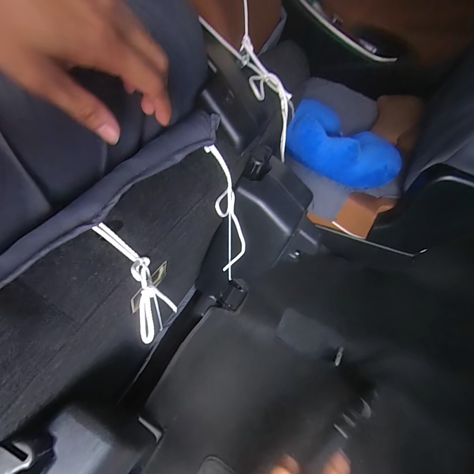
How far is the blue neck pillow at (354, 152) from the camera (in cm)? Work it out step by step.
Edges: (290, 120), (394, 179)
Real span ≈ 31.1 cm
Span in pixels = √((394 - 290)² + (179 - 120)²) = 120 px
Focal length ≈ 280 px
Depth = focal length × real span / span in pixels = 280 × 31.1 / 120 = 72.6 cm
